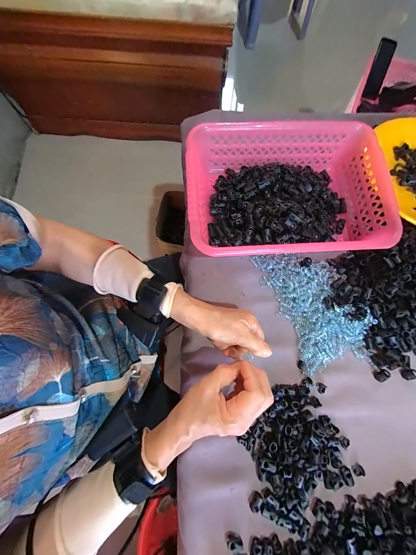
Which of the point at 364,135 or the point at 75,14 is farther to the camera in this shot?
the point at 75,14

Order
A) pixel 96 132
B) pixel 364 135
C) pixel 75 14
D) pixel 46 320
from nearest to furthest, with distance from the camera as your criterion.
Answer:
pixel 46 320
pixel 364 135
pixel 75 14
pixel 96 132

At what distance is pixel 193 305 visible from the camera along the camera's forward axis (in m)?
0.26

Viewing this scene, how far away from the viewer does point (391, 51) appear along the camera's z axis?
672 millimetres

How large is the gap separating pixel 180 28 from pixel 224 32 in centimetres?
12.6

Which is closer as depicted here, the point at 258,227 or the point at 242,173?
the point at 258,227

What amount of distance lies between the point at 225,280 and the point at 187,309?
0.11 m

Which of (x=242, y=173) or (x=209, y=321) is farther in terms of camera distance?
(x=242, y=173)

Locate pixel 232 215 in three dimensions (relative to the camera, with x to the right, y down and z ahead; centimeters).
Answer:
(4.1, -10.6, 35.5)

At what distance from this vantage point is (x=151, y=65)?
0.67 meters

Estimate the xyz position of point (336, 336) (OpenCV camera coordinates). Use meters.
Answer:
(0.203, 0.094, 0.330)

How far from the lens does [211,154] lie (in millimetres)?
365

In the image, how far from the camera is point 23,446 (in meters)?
0.19

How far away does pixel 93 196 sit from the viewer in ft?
3.83

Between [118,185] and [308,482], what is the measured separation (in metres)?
1.34

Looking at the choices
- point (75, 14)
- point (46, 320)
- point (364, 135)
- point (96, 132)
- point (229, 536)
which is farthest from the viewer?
point (96, 132)

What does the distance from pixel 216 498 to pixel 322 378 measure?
223mm

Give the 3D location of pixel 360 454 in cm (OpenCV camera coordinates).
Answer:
(22.4, 25.9, 30.6)

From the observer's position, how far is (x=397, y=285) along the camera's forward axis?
1.037ft

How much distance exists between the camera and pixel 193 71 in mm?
687

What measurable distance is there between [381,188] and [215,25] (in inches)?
26.02

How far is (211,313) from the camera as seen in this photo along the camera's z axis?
10.22 inches

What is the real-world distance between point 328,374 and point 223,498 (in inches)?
8.96
